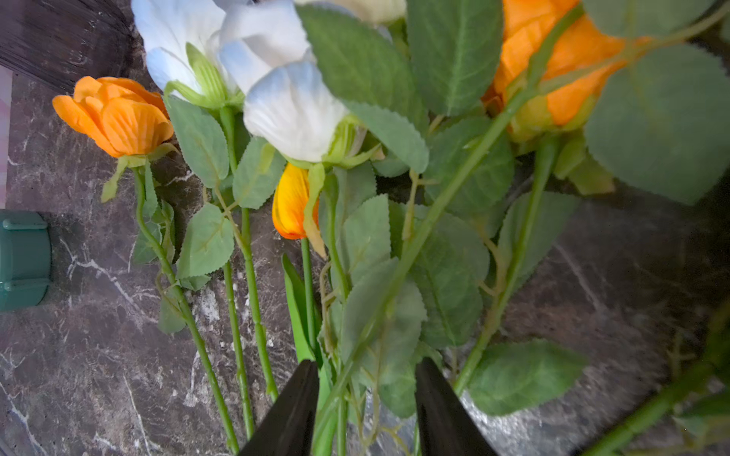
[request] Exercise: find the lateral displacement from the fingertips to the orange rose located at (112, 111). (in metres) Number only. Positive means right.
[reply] -0.197
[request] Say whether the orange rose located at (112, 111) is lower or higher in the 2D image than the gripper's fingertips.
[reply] higher
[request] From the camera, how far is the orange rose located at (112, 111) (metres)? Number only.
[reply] 0.199
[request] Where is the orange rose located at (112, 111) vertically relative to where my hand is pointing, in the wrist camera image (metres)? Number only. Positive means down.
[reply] -0.075
